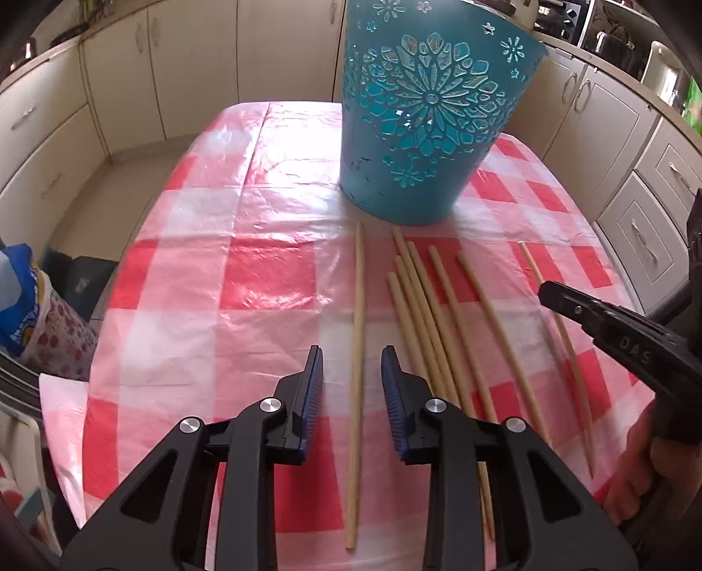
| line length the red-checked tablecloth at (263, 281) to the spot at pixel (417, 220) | 12 centimeters |
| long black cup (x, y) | No long black cup visible |
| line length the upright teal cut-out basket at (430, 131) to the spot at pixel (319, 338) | 13 centimeters |
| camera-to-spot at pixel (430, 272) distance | 17 centimeters |
